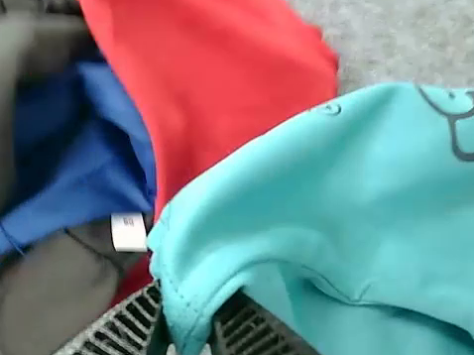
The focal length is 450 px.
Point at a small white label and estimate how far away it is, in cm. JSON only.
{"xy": [128, 232], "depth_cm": 20.1}
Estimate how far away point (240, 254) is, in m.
0.12
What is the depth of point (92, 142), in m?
0.20
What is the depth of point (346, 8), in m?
0.26
